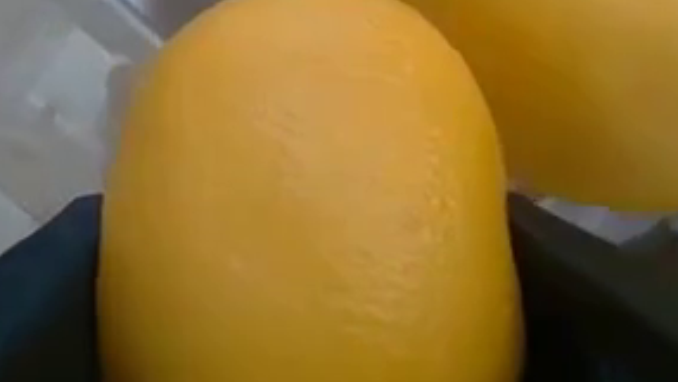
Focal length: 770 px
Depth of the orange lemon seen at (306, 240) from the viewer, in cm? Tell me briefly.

Along the camera's viewing axis, the orange lemon seen at (306, 240) is 7.9 cm out.

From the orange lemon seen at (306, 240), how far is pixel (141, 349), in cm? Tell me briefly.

The orange lemon seen at (306, 240) and pixel (141, 349) are 2.1 cm apart.

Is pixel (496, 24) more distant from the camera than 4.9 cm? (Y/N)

Y

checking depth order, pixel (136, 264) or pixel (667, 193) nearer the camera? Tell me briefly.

Measured from the camera, the closer of pixel (136, 264) and pixel (667, 193) is pixel (136, 264).

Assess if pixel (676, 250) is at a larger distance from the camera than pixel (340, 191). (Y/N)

Y

